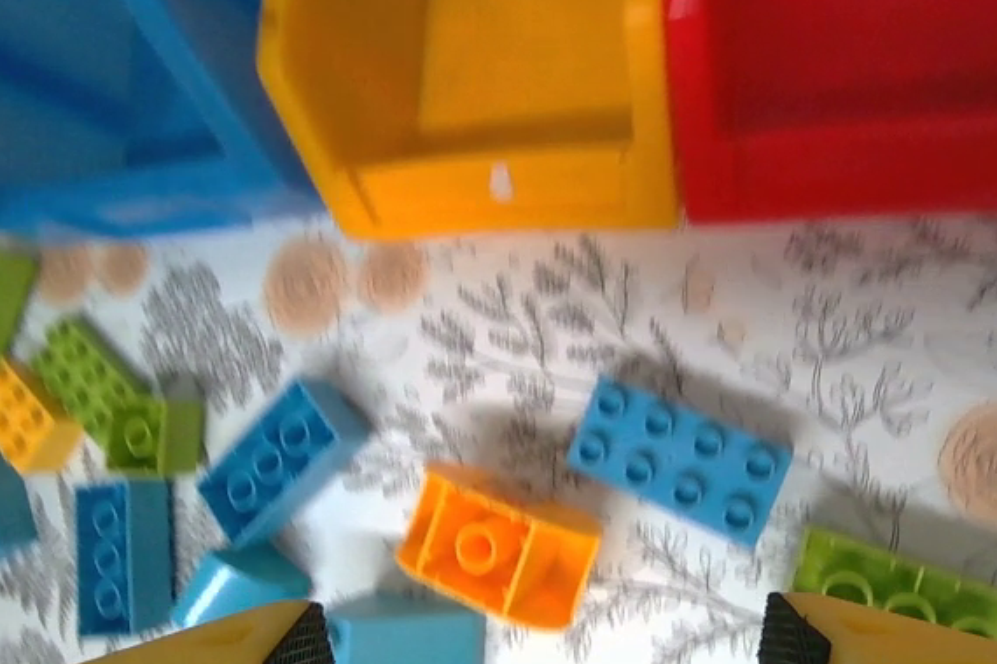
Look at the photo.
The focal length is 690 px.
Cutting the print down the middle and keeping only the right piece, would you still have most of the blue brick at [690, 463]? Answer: Yes.
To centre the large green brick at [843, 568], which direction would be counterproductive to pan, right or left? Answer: Left.
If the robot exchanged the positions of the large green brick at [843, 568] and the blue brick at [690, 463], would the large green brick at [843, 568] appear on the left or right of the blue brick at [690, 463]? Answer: Left.
